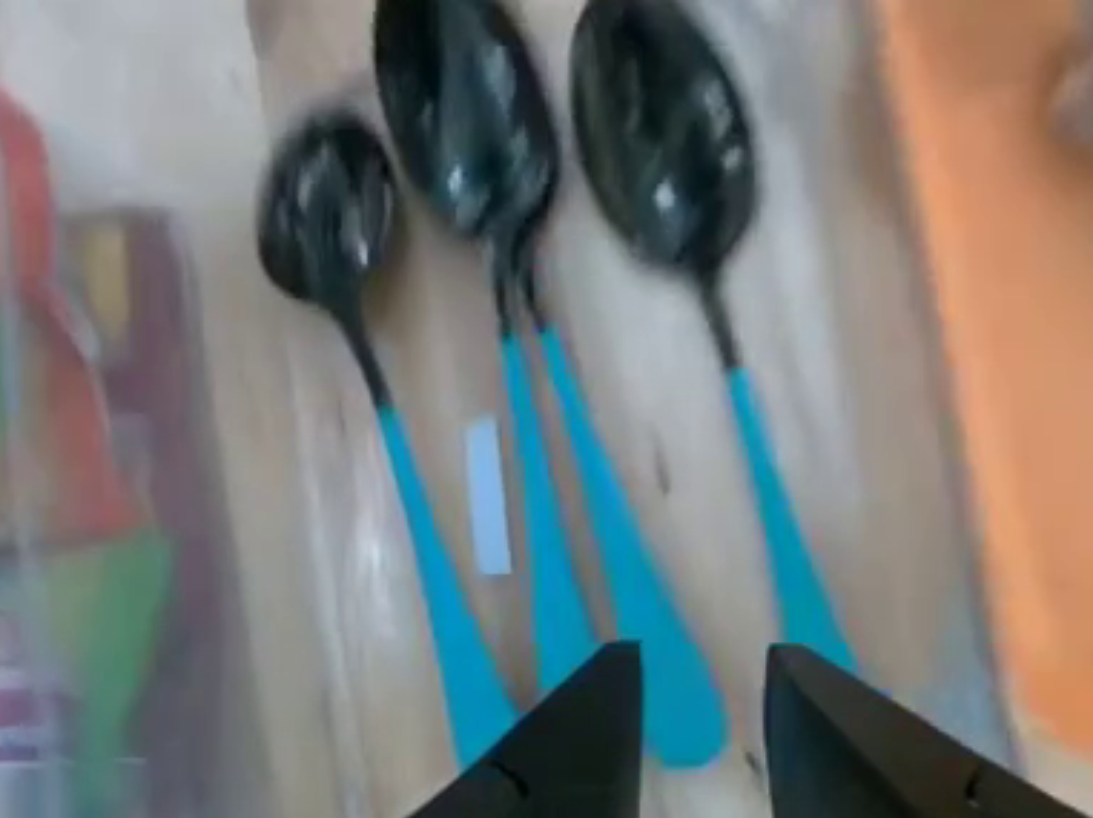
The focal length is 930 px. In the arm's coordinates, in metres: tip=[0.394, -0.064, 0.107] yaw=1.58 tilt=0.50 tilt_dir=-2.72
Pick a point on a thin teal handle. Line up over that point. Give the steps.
Thin teal handle: pixel (684, 707)
Where the gripper would land: (769, 643)
Gap right in the picture ≈ -0.021 m
Gap up in the picture ≈ -0.016 m
Picture right, in the arm's axes = (cos(yaw), sin(yaw)) = (cos(1.58), sin(1.58)) = (-0.009, 1.000)
Picture up, in the arm's axes = (-sin(yaw), cos(yaw)) = (-1.000, -0.009)
Move = gap right · picture right + gap up · picture up = -0.021 · (-0.009, 1.000) + (-0.016) · (-1.000, -0.009) = (0.016, -0.021) m
Goal = tip + move = (0.394, -0.064) + (0.016, -0.021) = (0.410, -0.085) m
Distance to move = √(0.016² + (-0.021)²) = 0.026 m
Lined up to begin with (within 0.02 m)? 0.026 ≥ 0.02, so no
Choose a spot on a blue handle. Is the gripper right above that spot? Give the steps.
Blue handle: pixel (480, 704)
Where the gripper would land: (769, 643)
Gap right in the picture ≈ -0.073 m
Gap up in the picture ≈ -0.016 m
Picture right, in the arm's axes = (cos(yaw), sin(yaw)) = (cos(1.58), sin(1.58)) = (-0.009, 1.000)
Picture up, in the arm's axes = (-sin(yaw), cos(yaw)) = (-1.000, -0.009)
Move = gap right · picture right + gap up · picture up = -0.073 · (-0.009, 1.000) + (-0.016) · (-1.000, -0.009) = (0.017, -0.073) m
Goal = tip + move = (0.394, -0.064) + (0.017, -0.073) = (0.411, -0.137) m
Distance to move = √(0.017² + (-0.073)²) = 0.075 m
Lined up (within 0.02 m)? 0.075 ≥ 0.02, so no
